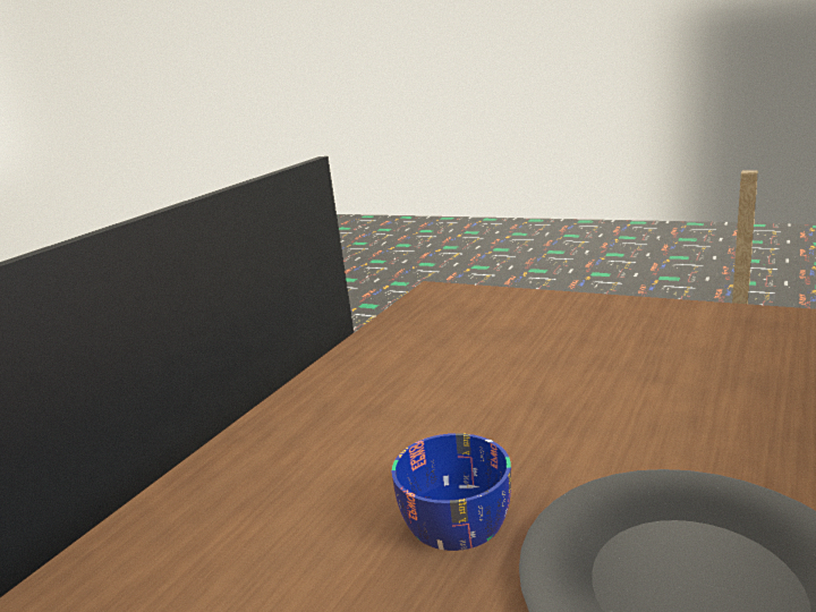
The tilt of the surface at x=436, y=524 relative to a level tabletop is 85°.
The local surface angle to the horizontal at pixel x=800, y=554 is 17°.
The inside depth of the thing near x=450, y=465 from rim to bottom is 5.1 cm.
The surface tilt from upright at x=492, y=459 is 3°.
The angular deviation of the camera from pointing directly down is 69°.
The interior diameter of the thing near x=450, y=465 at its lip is 10.0 cm.
